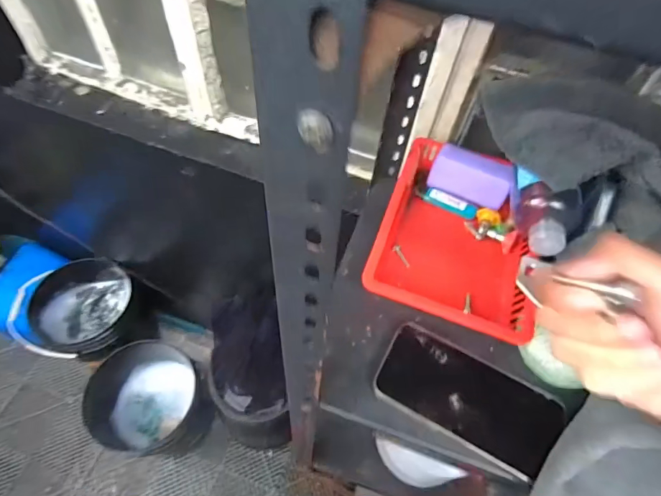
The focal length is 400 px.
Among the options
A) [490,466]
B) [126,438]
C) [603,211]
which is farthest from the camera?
[126,438]

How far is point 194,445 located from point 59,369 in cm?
63.0

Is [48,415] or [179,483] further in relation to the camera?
[48,415]

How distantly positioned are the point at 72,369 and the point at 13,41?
126.5cm

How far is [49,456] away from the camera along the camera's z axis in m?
1.411

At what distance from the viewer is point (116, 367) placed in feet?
4.331

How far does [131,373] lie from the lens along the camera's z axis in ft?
4.479

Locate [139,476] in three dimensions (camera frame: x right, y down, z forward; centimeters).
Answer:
(-63.6, 76.1, 133.9)

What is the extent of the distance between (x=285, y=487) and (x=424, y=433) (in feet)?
3.926

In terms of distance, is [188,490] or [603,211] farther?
[188,490]

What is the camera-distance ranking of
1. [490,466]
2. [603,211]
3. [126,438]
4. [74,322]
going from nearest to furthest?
[490,466] → [603,211] → [126,438] → [74,322]

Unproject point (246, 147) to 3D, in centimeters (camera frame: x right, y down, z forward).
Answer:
(-14.7, -17.7, 70.3)

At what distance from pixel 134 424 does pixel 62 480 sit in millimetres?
399

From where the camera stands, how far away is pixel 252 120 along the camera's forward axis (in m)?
0.692

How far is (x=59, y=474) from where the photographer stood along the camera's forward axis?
137.6cm

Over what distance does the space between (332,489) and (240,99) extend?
1.231 meters

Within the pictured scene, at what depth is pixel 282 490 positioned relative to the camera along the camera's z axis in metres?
1.324

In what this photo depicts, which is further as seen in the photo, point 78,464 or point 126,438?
point 78,464

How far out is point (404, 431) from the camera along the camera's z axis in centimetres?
33.8

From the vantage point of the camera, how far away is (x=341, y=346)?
375mm

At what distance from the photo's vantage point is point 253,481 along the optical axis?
4.401ft

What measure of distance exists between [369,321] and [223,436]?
1.236 meters

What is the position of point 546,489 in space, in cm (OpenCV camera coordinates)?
(16.3, 18.3, 30.4)
